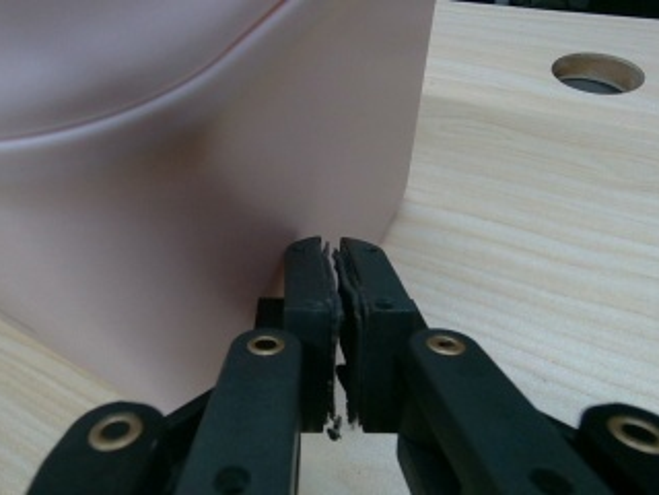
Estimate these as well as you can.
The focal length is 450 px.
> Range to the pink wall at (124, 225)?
6.4 cm
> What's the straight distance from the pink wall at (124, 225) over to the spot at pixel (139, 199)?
0.5 cm
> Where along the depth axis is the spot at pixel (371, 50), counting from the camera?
9.9 cm
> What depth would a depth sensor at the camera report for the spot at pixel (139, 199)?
6.2 cm
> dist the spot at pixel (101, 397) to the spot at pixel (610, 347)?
18.4 cm
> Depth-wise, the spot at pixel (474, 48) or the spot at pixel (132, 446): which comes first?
the spot at pixel (132, 446)
